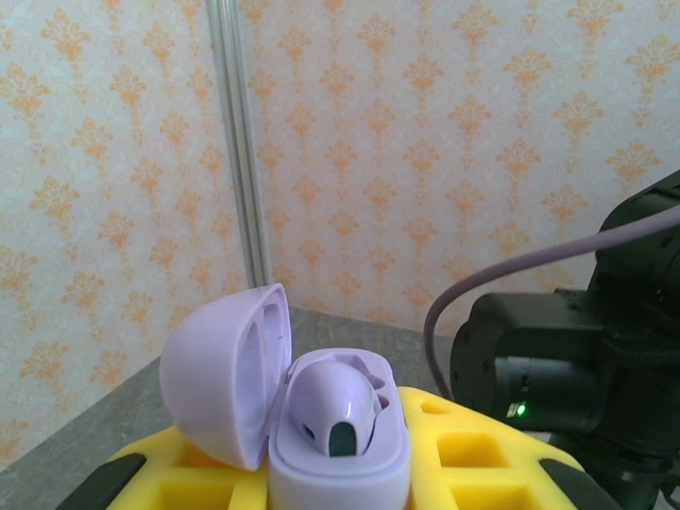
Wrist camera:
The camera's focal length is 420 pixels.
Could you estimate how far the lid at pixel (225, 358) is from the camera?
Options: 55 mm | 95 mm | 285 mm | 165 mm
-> 55 mm
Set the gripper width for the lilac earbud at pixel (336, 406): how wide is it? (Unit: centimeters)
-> 1.5 cm
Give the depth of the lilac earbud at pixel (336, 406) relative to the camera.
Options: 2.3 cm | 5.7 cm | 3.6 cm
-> 5.7 cm
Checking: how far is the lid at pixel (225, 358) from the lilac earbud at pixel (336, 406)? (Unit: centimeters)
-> 1.6 cm
